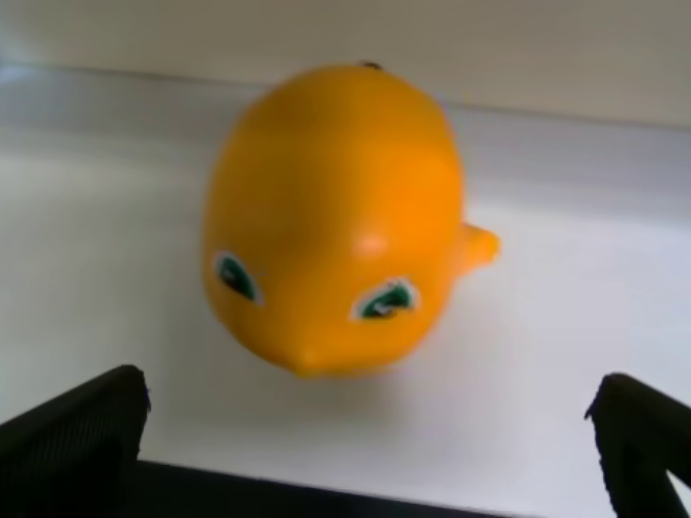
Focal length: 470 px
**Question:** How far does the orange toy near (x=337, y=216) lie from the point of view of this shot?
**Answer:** Roughly 0.079 m from the viewpoint.

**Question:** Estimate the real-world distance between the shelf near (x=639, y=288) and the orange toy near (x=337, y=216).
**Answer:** Somewhere around 0.192 m.

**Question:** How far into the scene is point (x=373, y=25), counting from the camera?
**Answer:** Around 0.217 m.

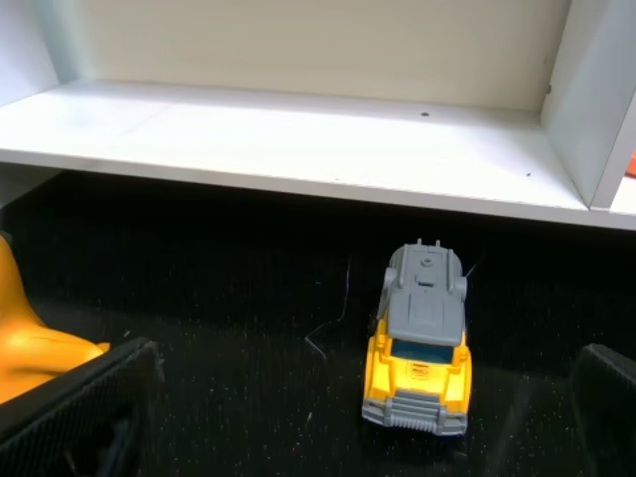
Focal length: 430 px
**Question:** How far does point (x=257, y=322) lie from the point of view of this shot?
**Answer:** Roughly 0.315 m from the viewpoint.

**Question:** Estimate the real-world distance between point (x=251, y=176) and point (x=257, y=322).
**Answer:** Somewhere around 0.105 m.

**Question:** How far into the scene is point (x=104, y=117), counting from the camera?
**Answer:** Around 0.408 m.

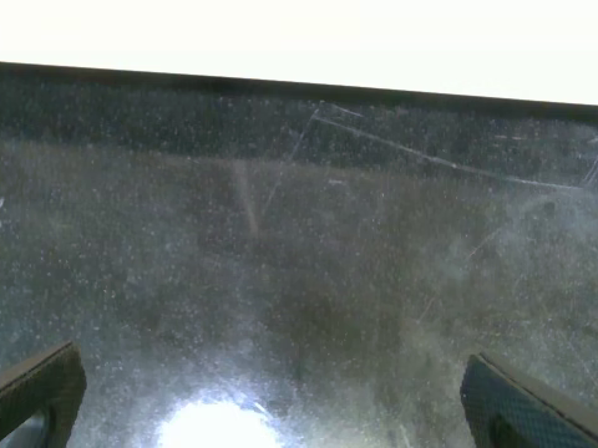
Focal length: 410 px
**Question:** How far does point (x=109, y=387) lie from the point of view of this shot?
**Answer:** Roughly 0.335 m from the viewpoint.

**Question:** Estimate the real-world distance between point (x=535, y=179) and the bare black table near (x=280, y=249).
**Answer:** Somewhere around 0.259 m.

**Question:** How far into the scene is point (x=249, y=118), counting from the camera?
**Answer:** Around 0.430 m.

